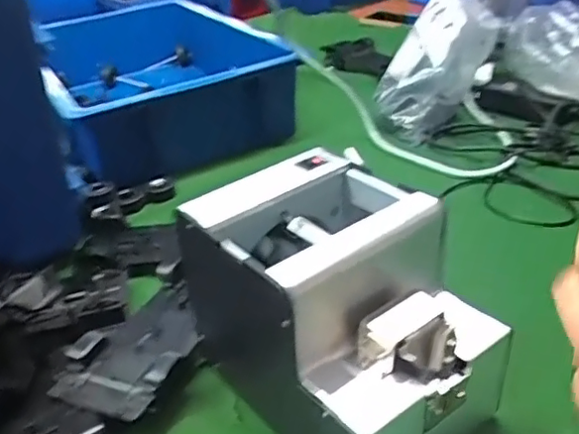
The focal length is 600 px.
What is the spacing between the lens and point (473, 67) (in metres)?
0.86

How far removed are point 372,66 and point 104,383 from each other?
2.391ft

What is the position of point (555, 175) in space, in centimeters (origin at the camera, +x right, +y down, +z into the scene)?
(29.3, -4.5, 68.2)

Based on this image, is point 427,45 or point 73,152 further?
point 427,45

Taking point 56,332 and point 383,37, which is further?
point 383,37

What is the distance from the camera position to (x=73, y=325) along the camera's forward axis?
49.2cm

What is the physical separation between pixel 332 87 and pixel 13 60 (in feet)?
1.35

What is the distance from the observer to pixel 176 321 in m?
0.47

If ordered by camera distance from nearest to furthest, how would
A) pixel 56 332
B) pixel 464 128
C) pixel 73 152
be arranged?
pixel 56 332 → pixel 73 152 → pixel 464 128

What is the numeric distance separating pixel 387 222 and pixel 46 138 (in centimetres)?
31.0

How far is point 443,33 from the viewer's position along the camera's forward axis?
777 mm

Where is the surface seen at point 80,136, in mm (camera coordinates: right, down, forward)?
(-237, -92, 671)

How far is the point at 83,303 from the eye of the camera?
19.95 inches

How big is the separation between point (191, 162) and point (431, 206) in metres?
0.53

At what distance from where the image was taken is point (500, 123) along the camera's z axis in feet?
2.61

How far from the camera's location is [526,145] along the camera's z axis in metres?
0.73

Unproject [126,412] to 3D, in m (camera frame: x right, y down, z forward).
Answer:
(-0.109, 0.131, 0.389)

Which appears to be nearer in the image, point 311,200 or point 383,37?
point 311,200

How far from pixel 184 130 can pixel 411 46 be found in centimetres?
32.3

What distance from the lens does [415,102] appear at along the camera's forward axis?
795 millimetres

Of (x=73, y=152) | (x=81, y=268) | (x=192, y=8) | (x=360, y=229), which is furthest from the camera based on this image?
(x=192, y=8)

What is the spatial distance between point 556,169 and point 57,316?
1.812 ft

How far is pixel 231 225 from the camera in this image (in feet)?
1.25
